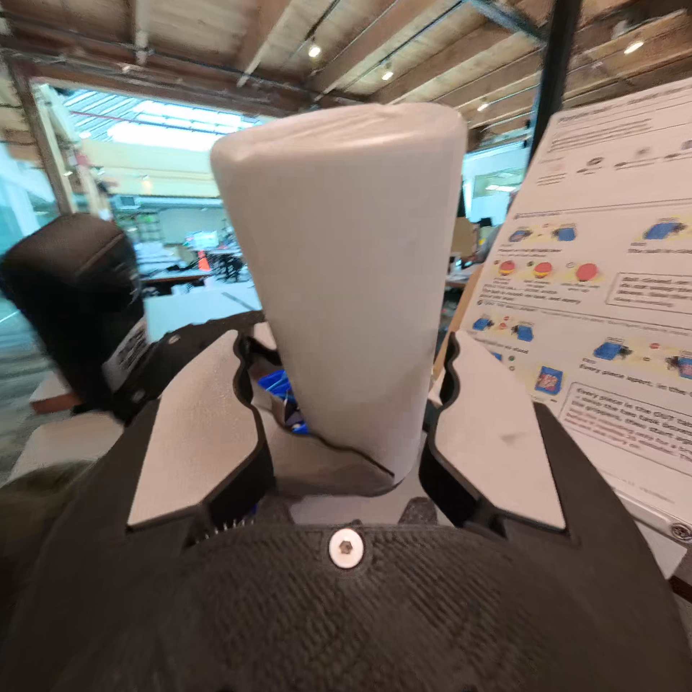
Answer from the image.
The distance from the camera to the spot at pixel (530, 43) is 4.08m.
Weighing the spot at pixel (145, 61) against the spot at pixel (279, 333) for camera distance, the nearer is the spot at pixel (279, 333).
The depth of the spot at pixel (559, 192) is 0.37m.
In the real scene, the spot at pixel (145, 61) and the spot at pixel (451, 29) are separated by 3.98m, point to point.
